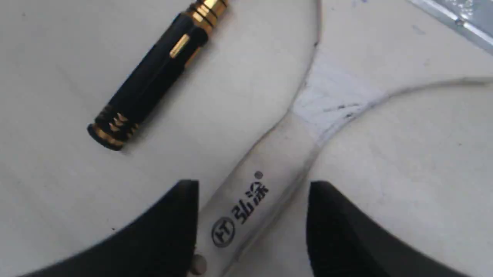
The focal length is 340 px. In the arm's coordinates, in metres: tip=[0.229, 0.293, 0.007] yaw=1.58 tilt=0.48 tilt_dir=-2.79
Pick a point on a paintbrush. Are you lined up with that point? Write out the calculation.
Paintbrush: at (277, 154)
Where the gripper would land: (262, 197)
Error right in the picture ≈ 0.005 m
Error up in the picture ≈ 0.018 m
Picture right, in the arm's axes = (cos(yaw), sin(yaw)) = (cos(1.58), sin(1.58)) = (-0.009, 1.000)
Picture up, in the arm's axes = (-sin(yaw), cos(yaw)) = (-1.000, -0.009)
Move = error right × picture right + error up × picture up = 0.005 × (-0.009, 1.000) + 0.018 × (-1.000, -0.009) = (-0.018, 0.005) m
Target = tip + move = (0.229, 0.293) + (-0.018, 0.005) = (0.211, 0.298) m
Length of the move = √((-0.018)² + 0.005²) = 0.019 m
Lined up (within 0.02 m)? 0.019 < 0.02, so yes
